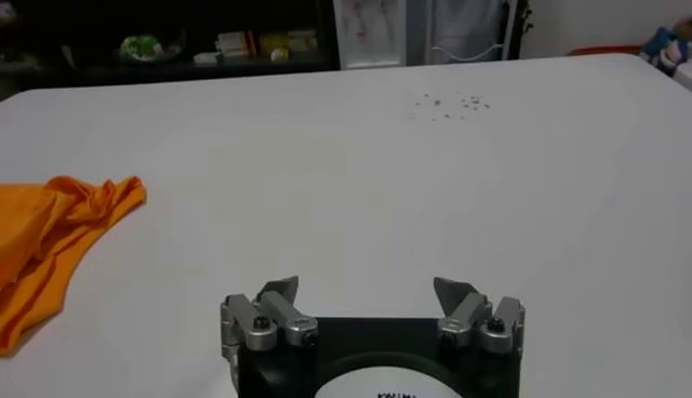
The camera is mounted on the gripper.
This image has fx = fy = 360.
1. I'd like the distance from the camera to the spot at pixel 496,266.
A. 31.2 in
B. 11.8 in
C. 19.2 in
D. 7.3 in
B
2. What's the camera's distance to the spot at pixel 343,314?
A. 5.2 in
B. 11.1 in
B
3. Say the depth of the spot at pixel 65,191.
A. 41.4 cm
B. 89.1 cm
A
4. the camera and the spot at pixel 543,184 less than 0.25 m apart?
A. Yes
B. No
B
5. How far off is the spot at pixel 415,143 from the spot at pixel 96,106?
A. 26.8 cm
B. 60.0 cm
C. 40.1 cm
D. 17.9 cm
B
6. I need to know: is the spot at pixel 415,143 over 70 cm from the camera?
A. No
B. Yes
A
